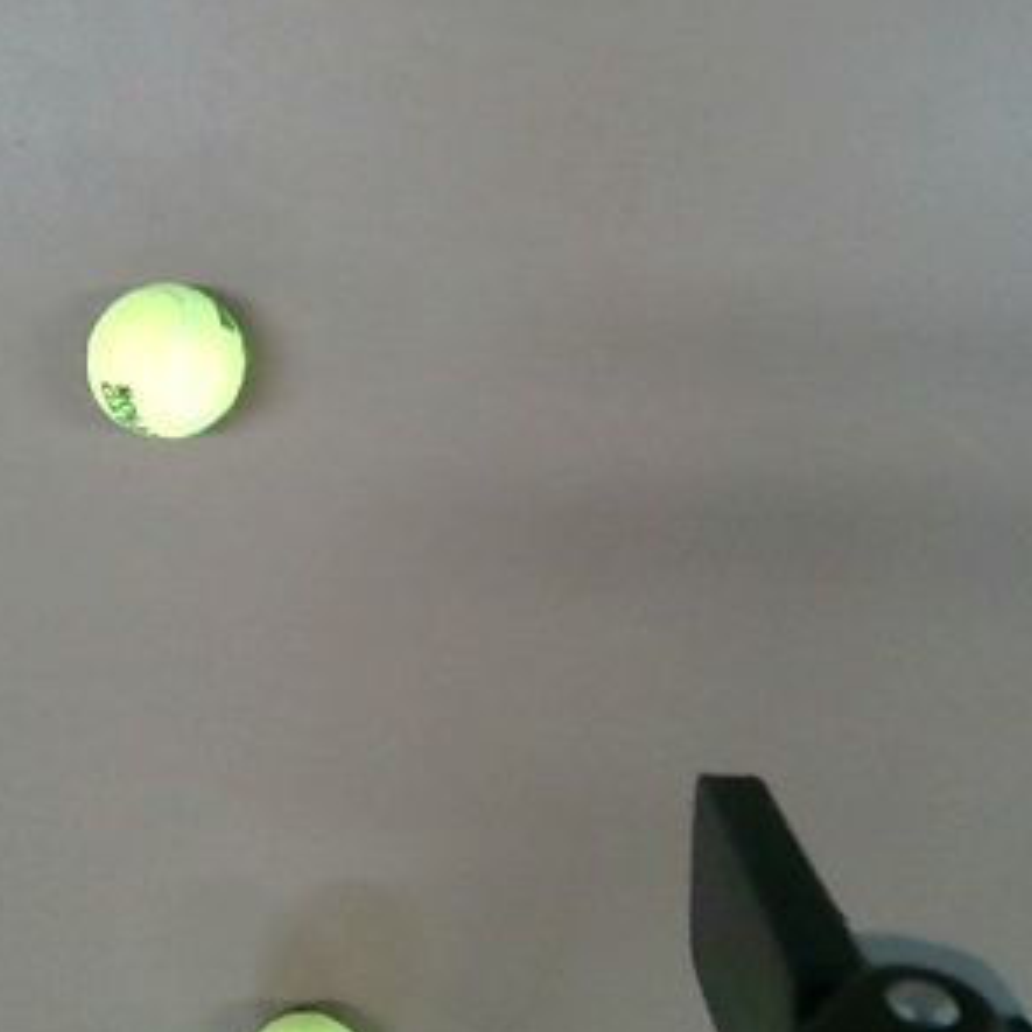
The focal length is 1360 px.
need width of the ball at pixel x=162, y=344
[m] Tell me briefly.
The ball at pixel x=162, y=344: about 0.066 m.
